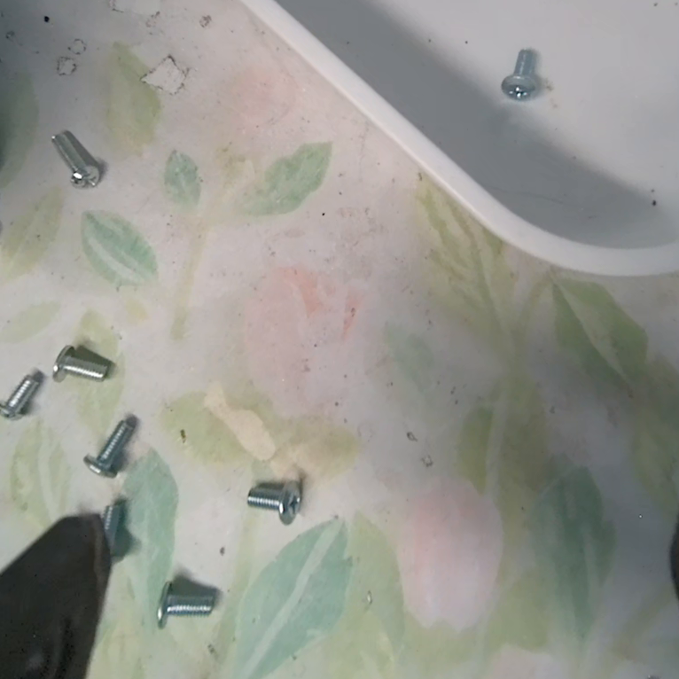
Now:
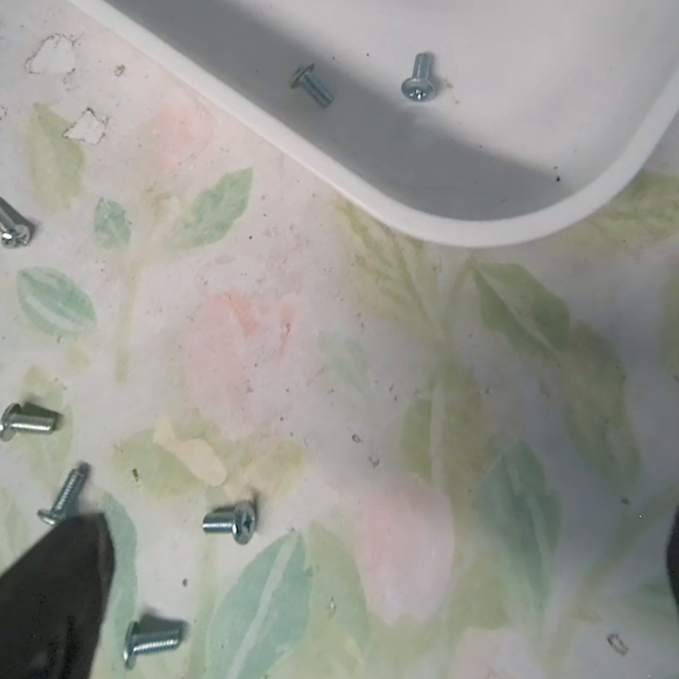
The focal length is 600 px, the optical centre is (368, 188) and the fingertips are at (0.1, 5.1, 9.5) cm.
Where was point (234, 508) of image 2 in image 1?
[281, 487]
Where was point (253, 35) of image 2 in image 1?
[347, 4]
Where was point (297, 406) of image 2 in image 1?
[353, 393]
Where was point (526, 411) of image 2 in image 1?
[591, 437]
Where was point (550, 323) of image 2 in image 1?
[627, 351]
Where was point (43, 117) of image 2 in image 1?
[123, 58]
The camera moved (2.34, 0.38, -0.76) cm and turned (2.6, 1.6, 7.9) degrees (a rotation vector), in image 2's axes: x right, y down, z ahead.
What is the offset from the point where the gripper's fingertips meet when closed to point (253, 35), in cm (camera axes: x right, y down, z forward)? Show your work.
In image 1: (347, 4)
Lens distortion: small
With the camera's turn undone = (347, 4) rotated by (-2.6, -1.6, -7.9) degrees = (308, 39)
Parallax in x = 308 − 253 = 55 px
Pixels from centre = 308 − 368 = -60 px
Depth = (focal length × move right − pixels from centre × move ahead) / parallax = (600 × 2.34 − (-60) × (-0.76)) / 55 = (1404 − 45.6) / 55 = 1358.4 / 55 = 24.7 cm
Right of the camera ≈ -4.7 cm
Down from the camera ≈ -5.8 cm
Offset = (right, down, depth) − fingertips = (-4.7, -5.8, 24.7) − (0.1, 5.1, 9.5) = (-4.8, -10.9, 15.2) cm
Between the fingers? no
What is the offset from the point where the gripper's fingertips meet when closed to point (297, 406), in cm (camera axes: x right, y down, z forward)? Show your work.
In image 1: (353, 393)
Lens distortion: small
With the camera's turn undone = (353, 393) rotated by (-2.6, -1.6, -7.9) degrees = (367, 425)
Parallax in x = 367 − 297 = 70 px
Pixels from centre = 367 − 368 = -1 px
Depth = (focal length × move right − pixels from centre × move ahead) / parallax = (600 × 2.34 − (-1) × (-0.76)) / 70 = (1404 − 0.76) / 70 = 1403.24 / 70 = 20.0 cm
Right of the camera ≈ -2.4 cm
Down from the camera ≈ 6.8 cm
Offset = (right, down, depth) − fingertips = (-2.4, 6.8, 20.0) − (0.1, 5.1, 9.5) = (-2.5, 1.7, 10.5) cm
Between the fingers? no
